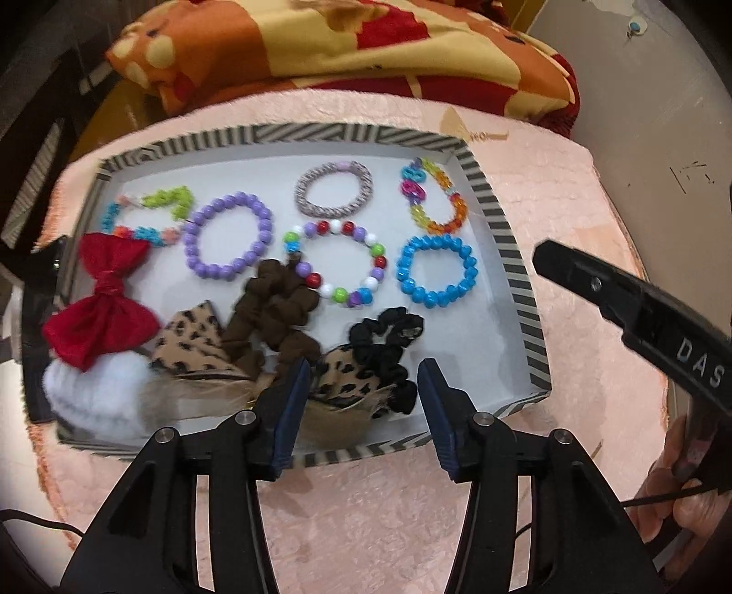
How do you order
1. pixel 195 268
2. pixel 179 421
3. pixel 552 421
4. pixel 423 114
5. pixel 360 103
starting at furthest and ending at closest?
1. pixel 423 114
2. pixel 360 103
3. pixel 552 421
4. pixel 195 268
5. pixel 179 421

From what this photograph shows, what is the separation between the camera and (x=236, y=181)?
0.193m

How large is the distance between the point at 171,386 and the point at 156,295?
7.0 centimetres

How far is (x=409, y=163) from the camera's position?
0.764ft

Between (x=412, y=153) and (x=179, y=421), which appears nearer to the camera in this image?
(x=179, y=421)

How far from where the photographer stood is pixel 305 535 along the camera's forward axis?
0.126 metres

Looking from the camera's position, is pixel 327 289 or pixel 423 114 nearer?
pixel 327 289

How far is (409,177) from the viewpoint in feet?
0.734

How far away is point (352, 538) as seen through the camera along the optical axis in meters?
0.131

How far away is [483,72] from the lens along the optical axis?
22.2cm

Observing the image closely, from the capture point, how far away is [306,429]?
12.8 cm

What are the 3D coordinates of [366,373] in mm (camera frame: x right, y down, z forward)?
(2, 42, 154)

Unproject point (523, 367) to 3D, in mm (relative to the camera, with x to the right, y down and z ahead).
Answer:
(114, 49, 174)

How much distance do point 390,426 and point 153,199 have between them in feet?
0.791

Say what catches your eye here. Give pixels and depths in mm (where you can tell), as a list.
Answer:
- clear rainbow bracelet (435,197)
- blue bead bracelet (437,270)
- black scrunchie (389,347): 152 mm
- pink quilted cover (366,526): 136 mm
- red bow (103,302)
- brown scrunchie (270,311): 147 mm

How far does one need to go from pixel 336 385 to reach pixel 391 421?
4.6 centimetres

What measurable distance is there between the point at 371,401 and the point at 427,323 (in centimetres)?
7.5

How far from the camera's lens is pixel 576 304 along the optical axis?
233mm
